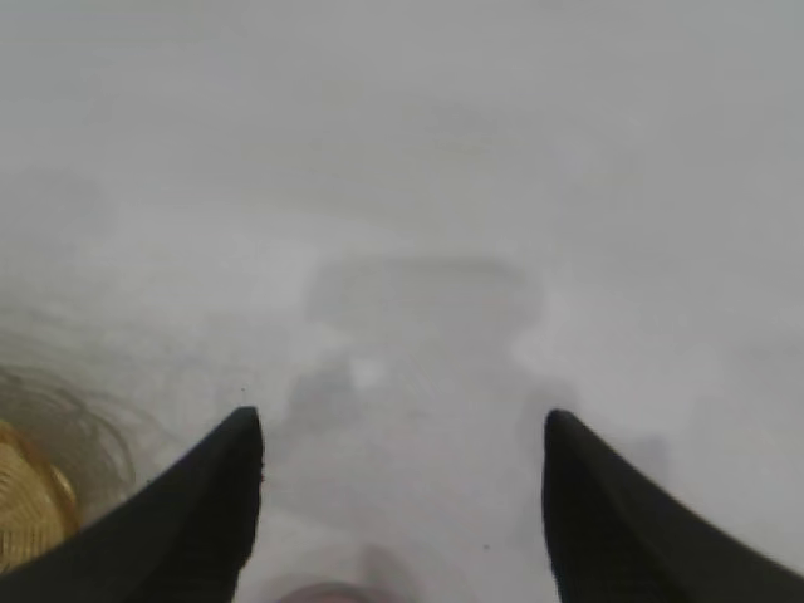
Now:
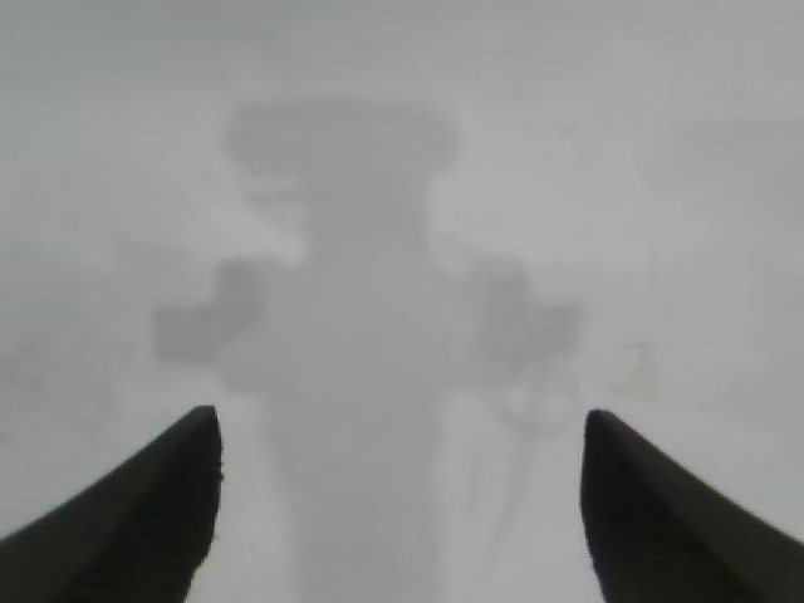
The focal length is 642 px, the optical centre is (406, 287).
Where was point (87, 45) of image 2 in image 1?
[420, 97]
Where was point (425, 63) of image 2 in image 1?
[758, 151]
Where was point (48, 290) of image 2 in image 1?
[333, 325]
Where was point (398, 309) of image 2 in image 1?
[702, 408]
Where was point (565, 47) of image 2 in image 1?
out of view
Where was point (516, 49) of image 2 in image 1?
out of view
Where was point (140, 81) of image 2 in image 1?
[464, 135]
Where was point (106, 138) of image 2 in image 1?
[420, 184]
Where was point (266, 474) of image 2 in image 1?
[524, 575]
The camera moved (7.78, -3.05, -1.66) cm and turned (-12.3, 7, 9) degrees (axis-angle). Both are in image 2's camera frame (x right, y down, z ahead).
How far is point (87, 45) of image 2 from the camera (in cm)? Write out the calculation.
In image 1: (420, 97)
Lens distortion: small
Corrected for the turn = (420, 97) rotated by (12.3, -7, -9) degrees = (294, -61)
Disparity in x = 294 - 87 = 207 px
Pixels from centre = 294 - 406 = -112 px
Depth = (focal length * move right - pixels from centre * move ahead) / disparity = (642 * 7.78 - (-112) * (-1.66)) / 207 = (4994.76 - 185.92) / 207 = 4808.84 / 207 = 23.2 cm
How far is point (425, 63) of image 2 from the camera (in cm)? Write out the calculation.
In image 1: (758, 151)
Lens distortion: small
Corrected for the turn = (758, 151) rotated by (12.3, -7, -9) degrees = (649, -40)
Disparity in x = 649 - 425 = 224 px
Pixels from centre = 649 - 406 = 243 px
Depth = (focal length * move right - pixels from centre * move ahead) / disparity = (642 * 7.78 - 243 * (-1.66)) / 224 = (4994.76 - (-403.38)) / 224 = 5398.14 / 224 = 24.1 cm
